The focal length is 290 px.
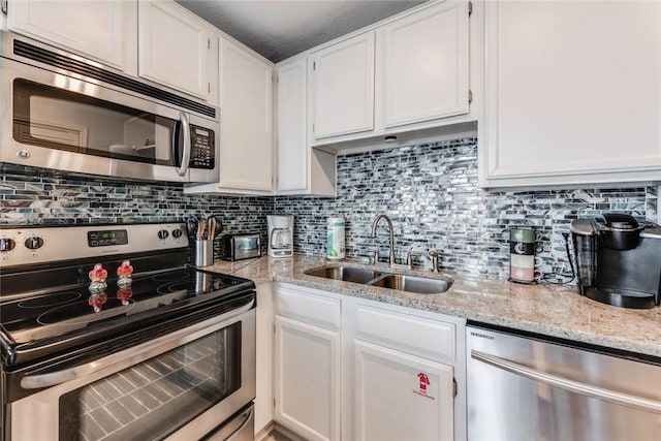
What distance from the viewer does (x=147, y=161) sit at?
134 cm

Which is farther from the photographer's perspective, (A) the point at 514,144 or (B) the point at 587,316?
(A) the point at 514,144

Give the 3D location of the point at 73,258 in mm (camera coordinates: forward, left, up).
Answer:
(1303, 1148, -171)

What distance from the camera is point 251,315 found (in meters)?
1.40

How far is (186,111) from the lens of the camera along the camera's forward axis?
1497mm

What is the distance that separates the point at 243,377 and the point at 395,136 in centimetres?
146

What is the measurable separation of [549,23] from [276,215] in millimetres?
1876

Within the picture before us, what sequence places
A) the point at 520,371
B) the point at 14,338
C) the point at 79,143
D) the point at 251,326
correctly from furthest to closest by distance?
1. the point at 251,326
2. the point at 79,143
3. the point at 520,371
4. the point at 14,338

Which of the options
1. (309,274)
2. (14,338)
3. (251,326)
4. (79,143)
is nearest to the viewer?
(14,338)

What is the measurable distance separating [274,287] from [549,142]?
1432 mm

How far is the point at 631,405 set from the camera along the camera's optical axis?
81 centimetres

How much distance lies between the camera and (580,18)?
109 cm

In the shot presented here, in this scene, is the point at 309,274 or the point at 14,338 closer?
the point at 14,338

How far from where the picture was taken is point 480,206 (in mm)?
1574

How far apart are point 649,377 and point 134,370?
5.04 feet

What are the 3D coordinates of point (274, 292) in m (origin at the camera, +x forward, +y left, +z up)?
(1.60, 0.31, -0.40)

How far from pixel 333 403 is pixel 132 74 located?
1.76m

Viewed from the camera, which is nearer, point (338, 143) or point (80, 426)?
point (80, 426)

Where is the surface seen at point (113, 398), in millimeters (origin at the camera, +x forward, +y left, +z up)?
(921, 688, -562)

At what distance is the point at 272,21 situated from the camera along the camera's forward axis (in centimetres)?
169

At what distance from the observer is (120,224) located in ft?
4.85

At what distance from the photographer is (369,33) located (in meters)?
1.60

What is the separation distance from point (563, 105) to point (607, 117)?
14cm
